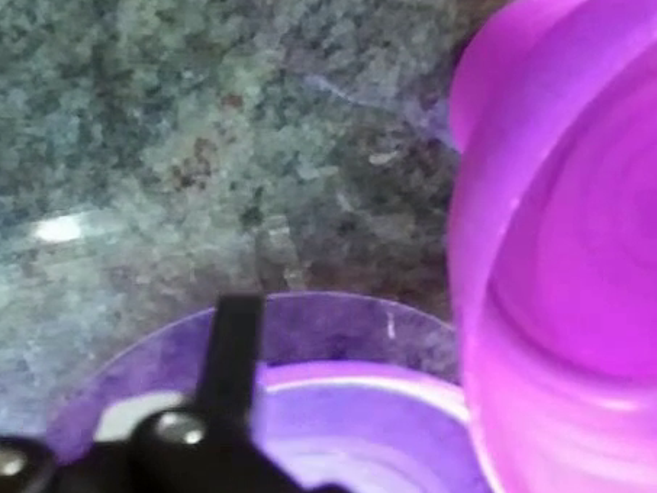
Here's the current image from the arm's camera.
depth from camera for pixel 319,371
A) 20 centimeters
B) 48 centimeters
C) 13 centimeters
D) 31 centimeters
D)
depth from camera for pixel 269,366
A) 283 centimeters
B) 31 centimeters
C) 65 centimeters
D) 136 centimeters
B)
depth from camera for pixel 153,466
A) 16 centimeters
B) 8 centimeters
C) 11 centimeters
C)
depth from camera for pixel 81,357
A) 30 centimeters
B) 54 centimeters
C) 16 centimeters
D) 98 centimeters
A)
depth from camera for pixel 299,300
A) 30 centimeters
B) 19 centimeters
C) 12 centimeters
D) 8 centimeters
A)
depth from camera for pixel 213,97
A) 46 centimeters
B) 27 centimeters
B)
Could you estimate how far pixel 466,77 is from the camera?
A) 27 centimeters
B) 15 centimeters
C) 50 centimeters
D) 8 centimeters
A)
Distance of pixel 299,300 relative to pixel 466,77?
A) 8 centimeters
B) 14 centimeters
C) 24 centimeters
D) 41 centimeters
A)
